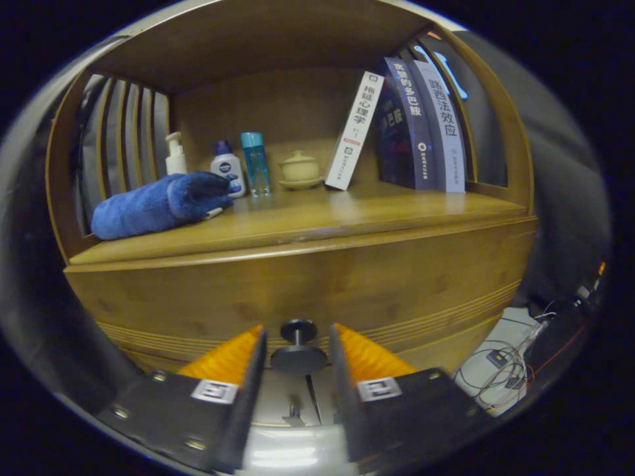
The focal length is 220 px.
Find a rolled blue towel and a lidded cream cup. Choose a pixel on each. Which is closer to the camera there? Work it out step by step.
Rolled blue towel: at (159, 205), depth ≈ 18.1 cm
Lidded cream cup: at (300, 169), depth ≈ 34.7 cm
Comparison: 18.1 < 34.7
Answer: rolled blue towel
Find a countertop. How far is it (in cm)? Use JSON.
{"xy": [335, 215], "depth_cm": 17.0}
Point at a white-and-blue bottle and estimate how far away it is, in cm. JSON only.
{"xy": [227, 168], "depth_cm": 38.0}
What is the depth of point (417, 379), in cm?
6.2
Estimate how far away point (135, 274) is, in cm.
13.4
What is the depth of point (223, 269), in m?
0.13
